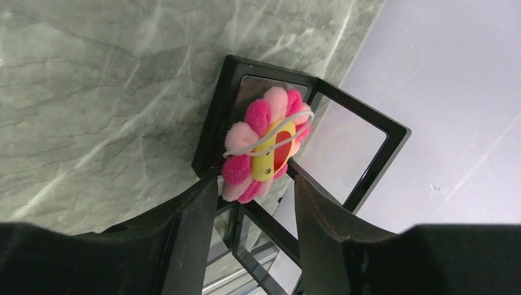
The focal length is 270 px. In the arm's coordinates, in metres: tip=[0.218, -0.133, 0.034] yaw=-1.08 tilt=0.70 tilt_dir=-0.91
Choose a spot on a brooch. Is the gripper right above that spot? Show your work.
Brooch: at (265, 150)
Going straight down, the gripper lands at: (253, 178)
Gap right in the picture ≈ 0.009 m
Gap up in the picture ≈ 0.015 m
Picture right, in the arm's axes = (cos(yaw), sin(yaw)) = (cos(-1.08), sin(-1.08)) = (0.471, -0.882)
Picture up, in the arm's axes = (-sin(yaw), cos(yaw)) = (0.882, 0.471)
Move = gap right × picture right + gap up × picture up = 0.009 × (0.471, -0.882) + 0.015 × (0.882, 0.471) = (0.017, -0.001) m
New position = tip + move = (0.218, -0.133) + (0.017, -0.001) = (0.235, -0.134) m
Distance to move = √(0.017² + (-0.001)²) = 0.017 m
Lined up (within 0.02 m)? 0.017 < 0.02, so yes
